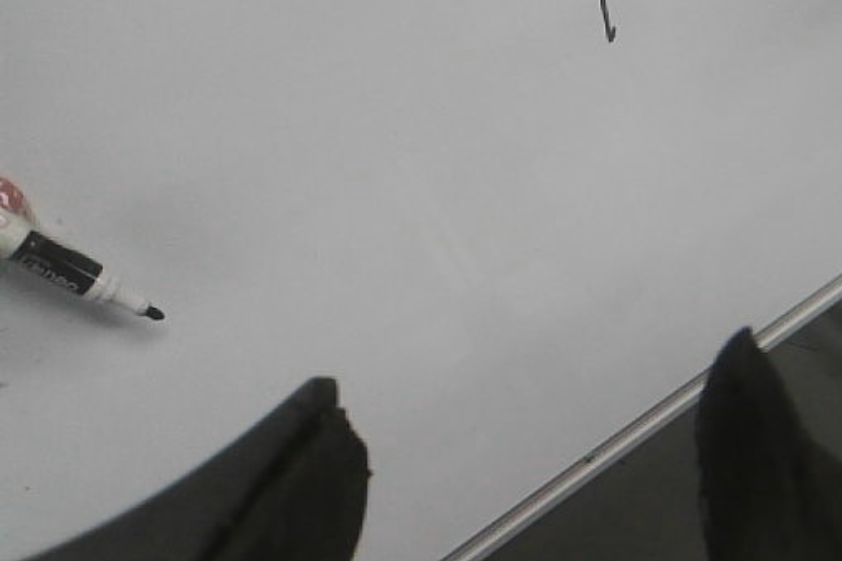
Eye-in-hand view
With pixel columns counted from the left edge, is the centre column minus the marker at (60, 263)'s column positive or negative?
positive

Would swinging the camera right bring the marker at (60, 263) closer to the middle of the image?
no

